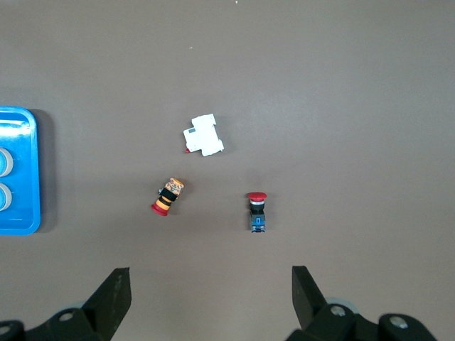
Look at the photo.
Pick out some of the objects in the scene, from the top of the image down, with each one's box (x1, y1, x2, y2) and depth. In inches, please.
- blue plastic tray: [0, 107, 41, 235]; 23.3 in
- blue toy figure: [248, 192, 267, 232]; 22.0 in

